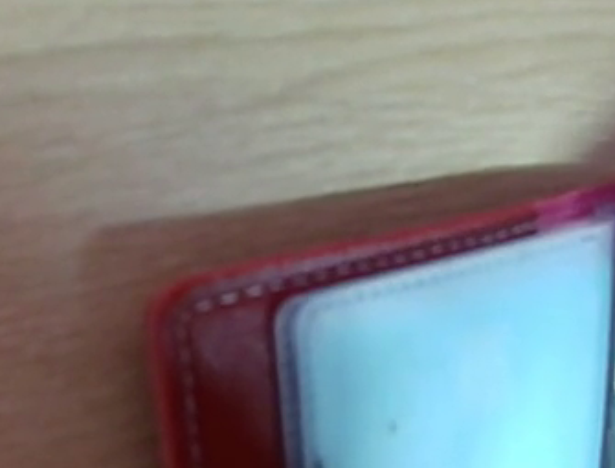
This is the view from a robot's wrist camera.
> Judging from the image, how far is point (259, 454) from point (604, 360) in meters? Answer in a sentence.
As the crow flies, point (259, 454) to point (604, 360) is 0.06 m.
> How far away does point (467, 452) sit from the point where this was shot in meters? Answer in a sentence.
The camera sees point (467, 452) at a depth of 0.10 m.
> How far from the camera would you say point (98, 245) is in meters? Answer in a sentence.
Point (98, 245) is at a depth of 0.08 m.
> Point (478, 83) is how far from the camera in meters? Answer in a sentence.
The distance between the lens and point (478, 83) is 0.11 m.
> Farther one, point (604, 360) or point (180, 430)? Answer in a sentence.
Given point (604, 360) and point (180, 430), the farther one from the lens is point (604, 360).
